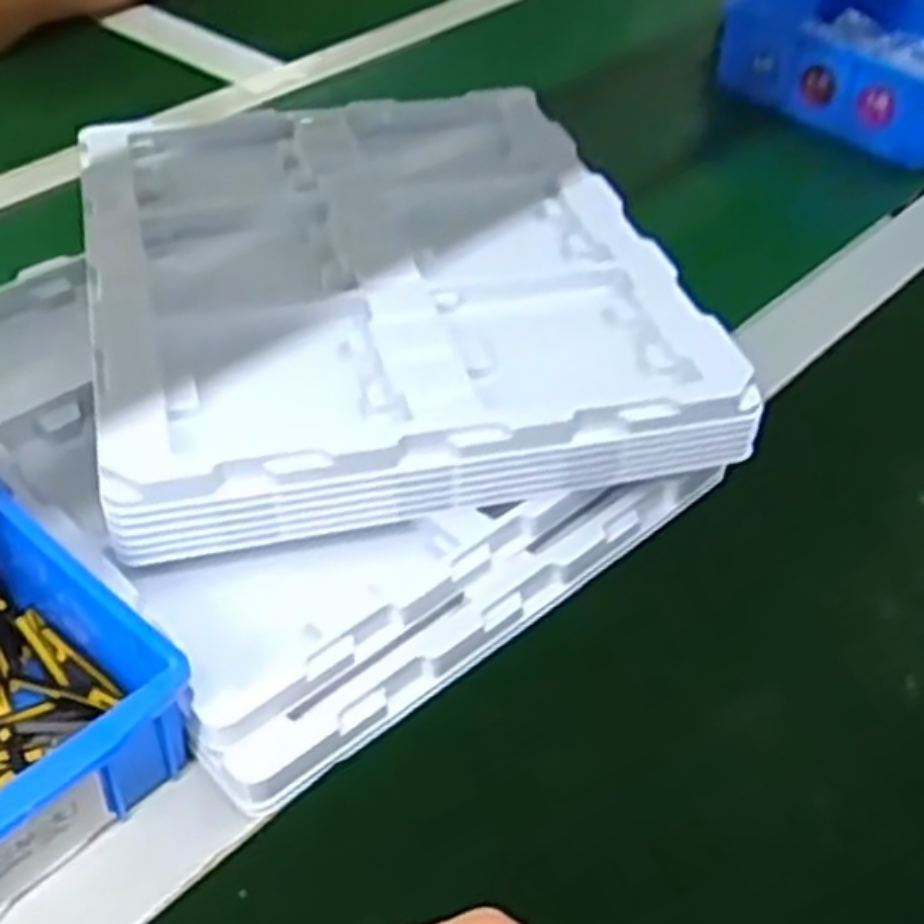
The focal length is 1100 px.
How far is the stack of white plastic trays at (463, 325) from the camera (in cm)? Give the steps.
Opposite edges: (95, 432), (755, 372)
Actual size ≈ 35.4 cm
Size in the image = √((755 − 95)² + (432 − 372)²) = 663 px
Depth = focal length × actual size ÷ size in the image = 1100 × 35.4 ÷ 663 = 58.7 cm
